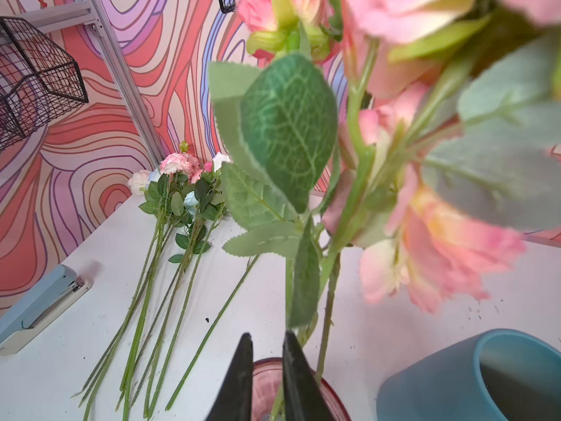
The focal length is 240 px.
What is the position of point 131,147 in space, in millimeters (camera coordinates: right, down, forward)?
(-444, -175, 673)

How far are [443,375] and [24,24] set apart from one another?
763 millimetres

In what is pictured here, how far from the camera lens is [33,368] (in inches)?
14.41

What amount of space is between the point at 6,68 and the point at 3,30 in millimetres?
55

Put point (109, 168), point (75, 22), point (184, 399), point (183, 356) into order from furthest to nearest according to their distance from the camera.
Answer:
point (109, 168)
point (75, 22)
point (183, 356)
point (184, 399)

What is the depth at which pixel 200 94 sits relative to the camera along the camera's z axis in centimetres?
59.0

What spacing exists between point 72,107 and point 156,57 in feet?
0.73

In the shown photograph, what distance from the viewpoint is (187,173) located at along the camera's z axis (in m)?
0.58

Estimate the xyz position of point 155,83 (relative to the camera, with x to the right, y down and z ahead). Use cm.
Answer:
(-33.2, -31.3, 60.1)

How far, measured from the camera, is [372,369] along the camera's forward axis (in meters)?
0.36

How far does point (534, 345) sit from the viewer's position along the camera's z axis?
18.2cm

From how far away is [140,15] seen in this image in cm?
49.9

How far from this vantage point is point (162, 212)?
536 millimetres

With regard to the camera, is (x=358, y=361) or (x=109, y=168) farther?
(x=109, y=168)

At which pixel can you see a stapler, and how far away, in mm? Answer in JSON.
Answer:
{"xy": [39, 309], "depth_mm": 392}

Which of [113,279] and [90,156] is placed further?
[90,156]

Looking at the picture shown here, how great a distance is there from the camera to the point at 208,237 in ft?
1.76

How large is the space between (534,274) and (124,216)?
0.88 m
